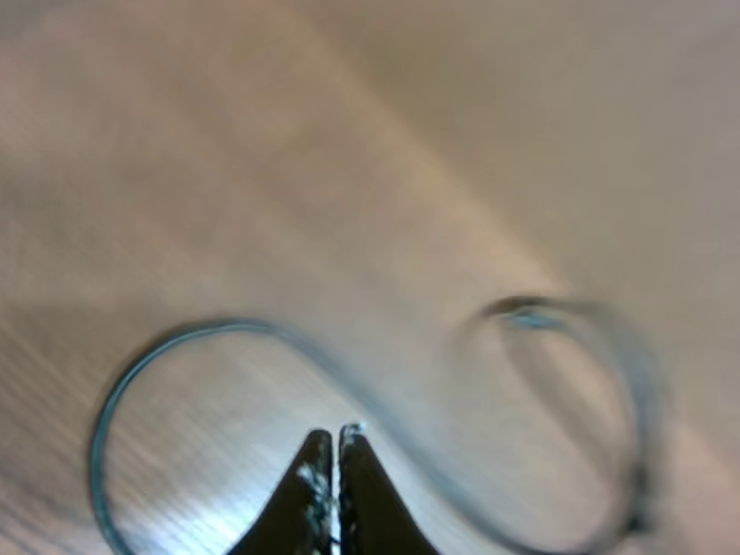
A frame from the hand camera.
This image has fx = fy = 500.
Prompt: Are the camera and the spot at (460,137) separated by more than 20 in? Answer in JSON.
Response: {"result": false}

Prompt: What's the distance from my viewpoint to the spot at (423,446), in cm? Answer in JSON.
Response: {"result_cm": 26.1}

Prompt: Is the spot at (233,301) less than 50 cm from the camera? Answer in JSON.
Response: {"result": true}

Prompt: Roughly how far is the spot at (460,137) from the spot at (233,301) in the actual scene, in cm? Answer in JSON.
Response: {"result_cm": 16.9}

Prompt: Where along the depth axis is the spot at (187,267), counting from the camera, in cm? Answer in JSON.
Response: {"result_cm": 23.4}

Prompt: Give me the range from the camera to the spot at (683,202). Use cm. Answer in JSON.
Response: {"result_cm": 25.4}

